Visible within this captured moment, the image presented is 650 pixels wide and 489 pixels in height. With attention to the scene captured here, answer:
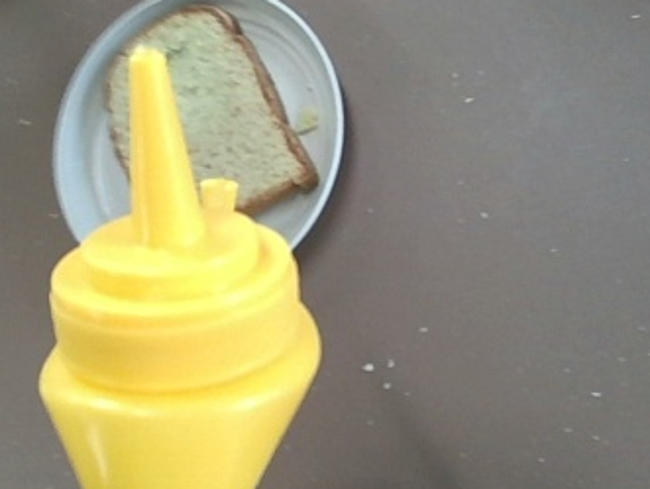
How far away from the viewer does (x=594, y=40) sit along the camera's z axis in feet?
1.38

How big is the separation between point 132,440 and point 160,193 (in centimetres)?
3.5

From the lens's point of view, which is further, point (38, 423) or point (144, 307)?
point (38, 423)

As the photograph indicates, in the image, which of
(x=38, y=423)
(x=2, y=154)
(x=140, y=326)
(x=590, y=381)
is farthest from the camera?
(x=2, y=154)

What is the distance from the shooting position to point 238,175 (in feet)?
1.49

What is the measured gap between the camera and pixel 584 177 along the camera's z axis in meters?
0.41

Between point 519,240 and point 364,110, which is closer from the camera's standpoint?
point 519,240

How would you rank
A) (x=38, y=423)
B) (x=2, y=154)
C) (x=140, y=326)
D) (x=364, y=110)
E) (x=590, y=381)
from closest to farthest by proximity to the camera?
(x=140, y=326), (x=590, y=381), (x=364, y=110), (x=38, y=423), (x=2, y=154)

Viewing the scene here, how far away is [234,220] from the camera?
0.390 ft

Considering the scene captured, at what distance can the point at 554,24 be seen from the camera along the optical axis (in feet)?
1.41

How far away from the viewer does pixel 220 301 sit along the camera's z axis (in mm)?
107

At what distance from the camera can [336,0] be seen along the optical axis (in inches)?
18.55

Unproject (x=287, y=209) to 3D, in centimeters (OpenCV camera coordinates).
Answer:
(-2.3, -2.1, 45.6)

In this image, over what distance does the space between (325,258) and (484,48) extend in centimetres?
15.1

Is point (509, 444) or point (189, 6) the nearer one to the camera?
point (509, 444)

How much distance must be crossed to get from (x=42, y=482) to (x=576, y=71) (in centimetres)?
42.0

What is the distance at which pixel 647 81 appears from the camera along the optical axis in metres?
0.41

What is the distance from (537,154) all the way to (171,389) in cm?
35.4

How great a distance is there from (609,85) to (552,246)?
0.09 m

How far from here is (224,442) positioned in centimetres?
10.7

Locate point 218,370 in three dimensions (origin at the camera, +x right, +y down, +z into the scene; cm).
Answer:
(-1.5, 1.8, 10.7)

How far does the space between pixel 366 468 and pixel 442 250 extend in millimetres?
130

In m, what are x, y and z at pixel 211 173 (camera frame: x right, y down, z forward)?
(-0.070, -0.043, 0.459)
